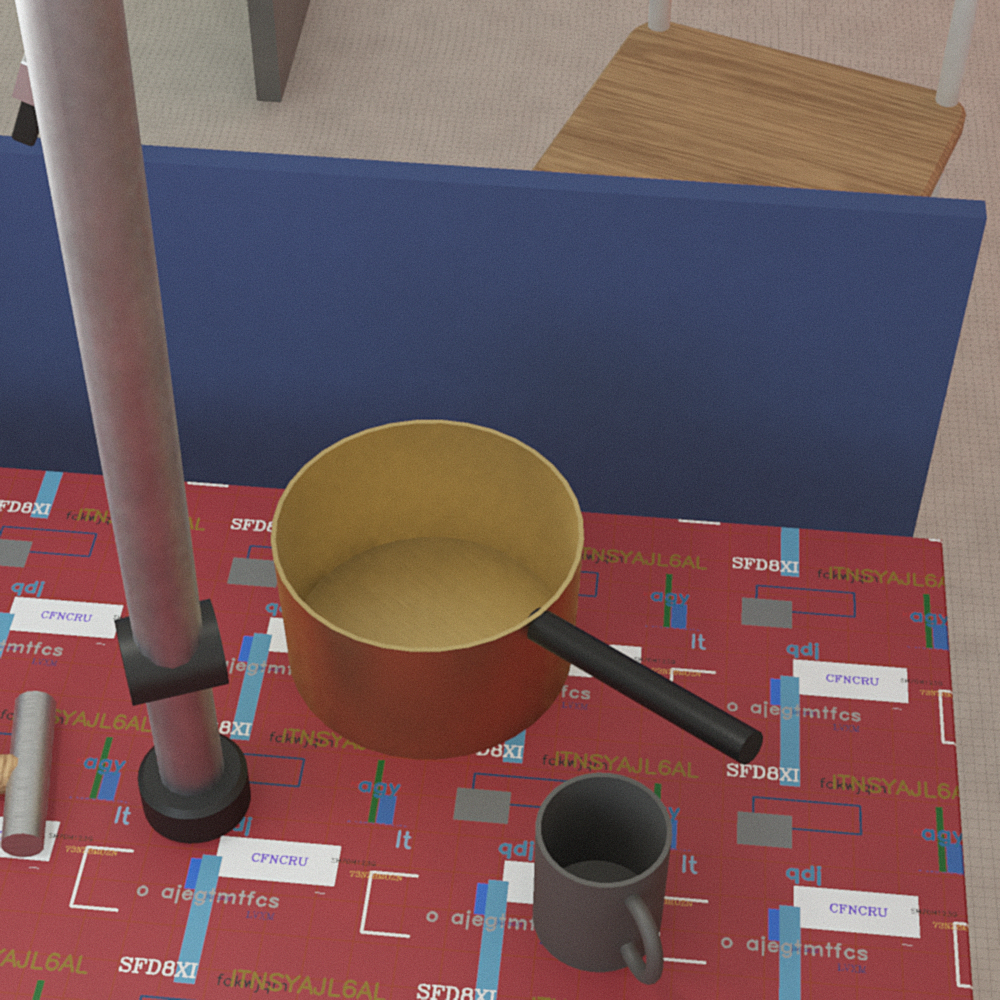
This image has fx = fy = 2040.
- estimated 3D distance, the pot at [444, 578] to the spot at [603, 932]: 0.32 m
- the spot at [215, 794] depth value: 1.26 m
- dist the mug at [602, 849] to the hammer at [27, 775]: 0.36 m
- Euclidean the spot at [593, 937]–the spot at [286, 754]: 0.25 m
- distance from camera to the mug at [602, 849]: 1.26 m
- depth at the hammer at [27, 775]: 1.28 m
- lens-to-pot at [444, 578] distance: 1.42 m
